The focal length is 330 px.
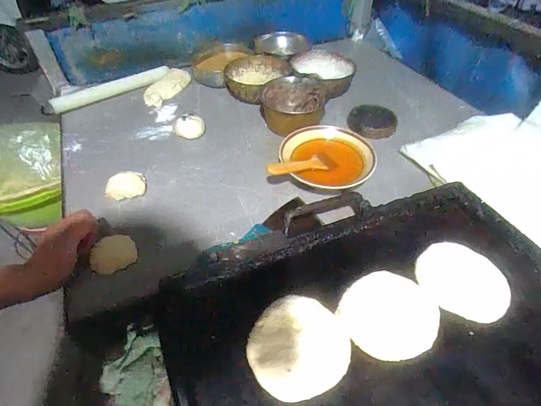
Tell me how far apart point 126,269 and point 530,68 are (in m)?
0.922

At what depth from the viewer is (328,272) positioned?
0.491m

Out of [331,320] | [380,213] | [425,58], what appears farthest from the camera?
[425,58]

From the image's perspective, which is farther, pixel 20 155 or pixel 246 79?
pixel 20 155

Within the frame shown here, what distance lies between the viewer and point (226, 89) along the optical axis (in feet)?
2.578

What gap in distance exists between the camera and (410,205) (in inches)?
20.44

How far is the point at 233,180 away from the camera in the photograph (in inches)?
23.38

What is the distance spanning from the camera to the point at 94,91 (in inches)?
30.08

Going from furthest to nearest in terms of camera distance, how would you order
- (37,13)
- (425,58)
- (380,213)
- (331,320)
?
(425,58), (37,13), (380,213), (331,320)

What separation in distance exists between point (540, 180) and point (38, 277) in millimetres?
873

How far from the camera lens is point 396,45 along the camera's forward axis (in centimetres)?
99.5

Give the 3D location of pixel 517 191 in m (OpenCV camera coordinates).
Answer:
(0.507, -0.023, 0.678)

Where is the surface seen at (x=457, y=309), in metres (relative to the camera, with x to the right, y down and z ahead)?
(0.252, 0.143, 0.445)

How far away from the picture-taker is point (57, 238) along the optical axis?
1.465 feet

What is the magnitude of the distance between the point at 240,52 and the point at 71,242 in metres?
0.615

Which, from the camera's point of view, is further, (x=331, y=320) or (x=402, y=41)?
(x=402, y=41)

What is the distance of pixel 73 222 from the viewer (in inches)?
18.10

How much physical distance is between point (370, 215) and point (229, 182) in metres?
0.249

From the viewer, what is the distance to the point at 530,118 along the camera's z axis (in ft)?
2.059

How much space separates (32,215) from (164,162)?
21.85 inches

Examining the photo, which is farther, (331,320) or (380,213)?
(380,213)

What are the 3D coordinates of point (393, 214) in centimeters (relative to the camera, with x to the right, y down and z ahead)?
(18.9, 1.8, 50.8)

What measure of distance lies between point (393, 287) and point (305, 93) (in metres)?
0.467
